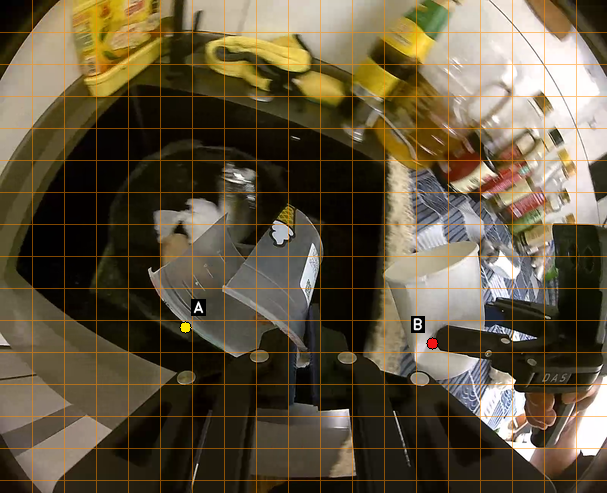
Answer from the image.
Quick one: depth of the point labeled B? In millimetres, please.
The depth is 136 millimeters.
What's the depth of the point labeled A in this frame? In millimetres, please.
The depth is 197 millimeters.
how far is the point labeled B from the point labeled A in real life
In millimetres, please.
Close to 213 millimeters.
